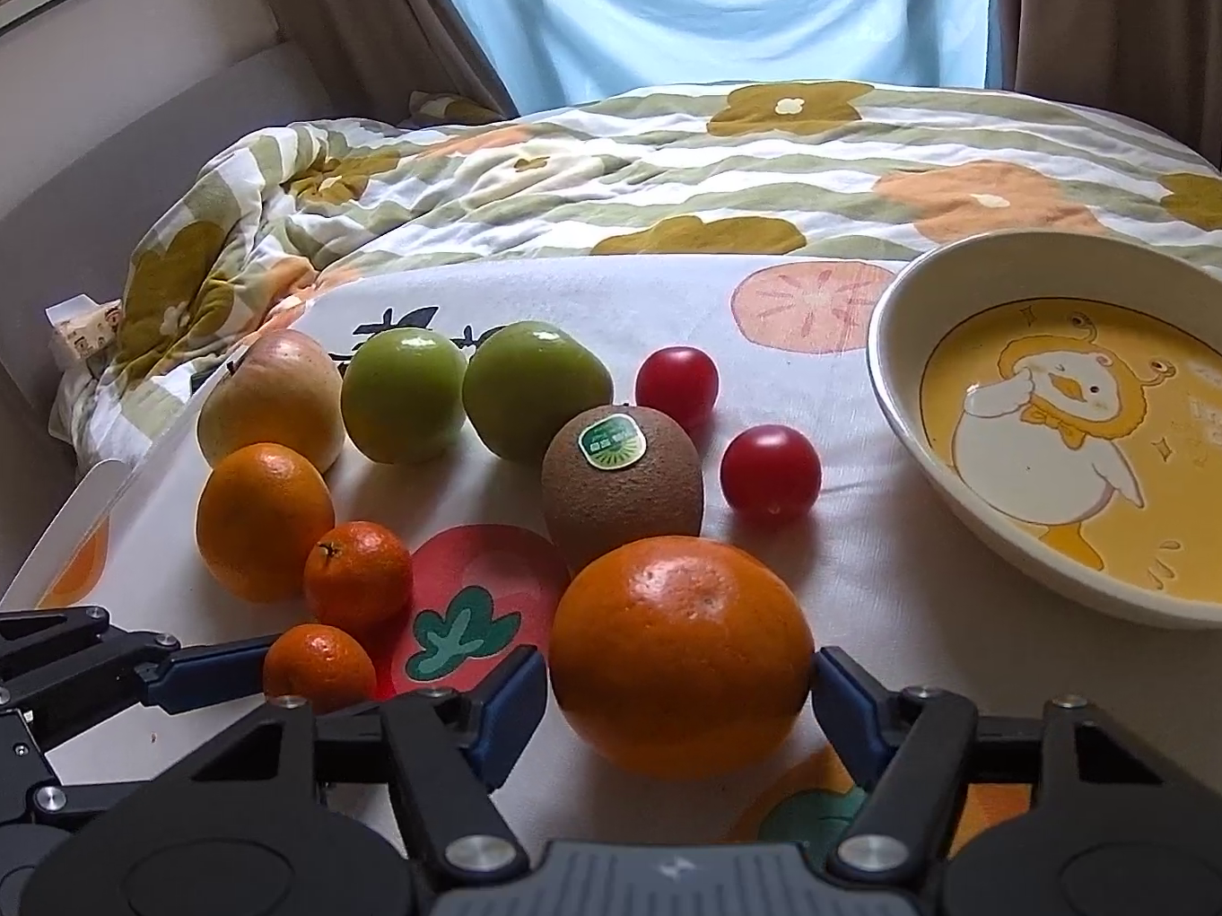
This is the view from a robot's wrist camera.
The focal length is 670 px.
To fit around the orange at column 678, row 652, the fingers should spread 53 mm.
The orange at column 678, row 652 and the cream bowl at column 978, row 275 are 221 mm apart.
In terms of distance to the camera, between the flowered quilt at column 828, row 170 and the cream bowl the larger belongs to the flowered quilt.
